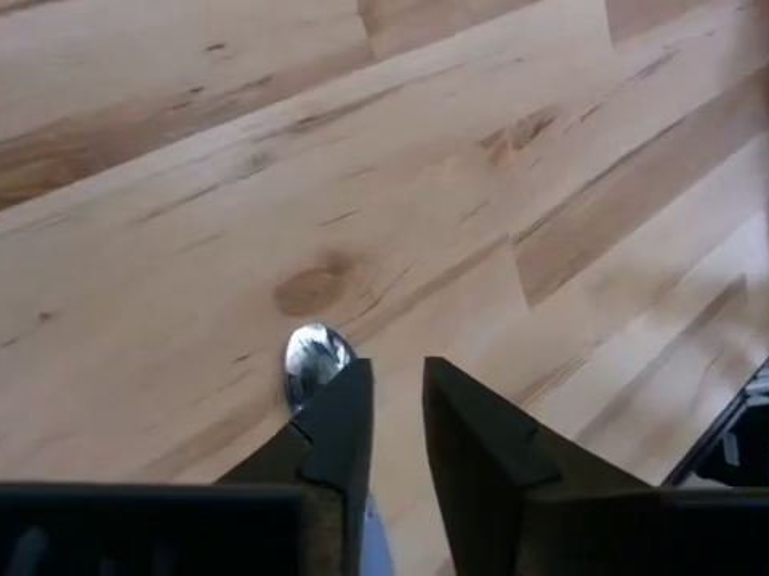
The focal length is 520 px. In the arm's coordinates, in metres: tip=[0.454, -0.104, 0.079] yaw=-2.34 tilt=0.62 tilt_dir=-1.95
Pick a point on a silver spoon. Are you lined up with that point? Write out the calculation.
Silver spoon: at (318, 351)
Going straight down, the gripper lands at: (255, 323)
Gap right in the picture ~ 0.023 m
Gap up in the picture ~ -0.012 m
Picture right, in the arm's axes = (cos(yaw), sin(yaw)) = (cos(-2.34), sin(-2.34)) = (-0.696, -0.718)
Picture up, in the arm's axes = (-sin(yaw), cos(yaw)) = (0.718, -0.696)
Move = gap right * picture right + gap up * picture up = 0.023 * (-0.696, -0.718) + (-0.012) * (0.718, -0.696) = (-0.025, -0.008) m
Goal = tip + move = (0.454, -0.104) + (-0.025, -0.008) = (0.429, -0.112) m
Length of the move = sqrt((-0.025)**2 + (-0.008)**2) = 0.026 m
Lined up (within 0.02 m)? 0.026 >= 0.02, so no
